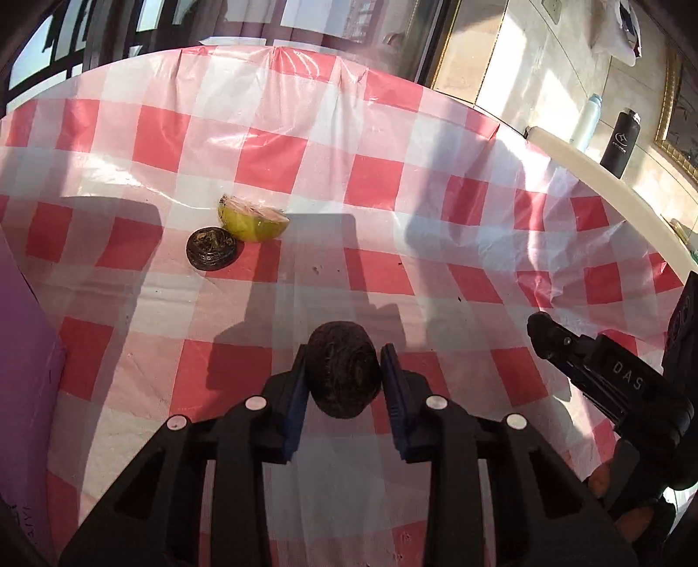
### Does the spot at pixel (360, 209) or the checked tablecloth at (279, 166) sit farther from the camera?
The more distant is the spot at pixel (360, 209).

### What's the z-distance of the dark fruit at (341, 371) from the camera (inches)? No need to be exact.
Looks like 4 inches.

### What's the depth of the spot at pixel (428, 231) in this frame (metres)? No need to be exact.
Its depth is about 0.29 metres.

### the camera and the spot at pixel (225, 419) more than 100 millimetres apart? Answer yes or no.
no

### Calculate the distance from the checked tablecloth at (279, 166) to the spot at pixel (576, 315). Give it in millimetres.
About 393 millimetres apart.

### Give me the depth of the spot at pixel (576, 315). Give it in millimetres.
Somewhere near 260 millimetres.

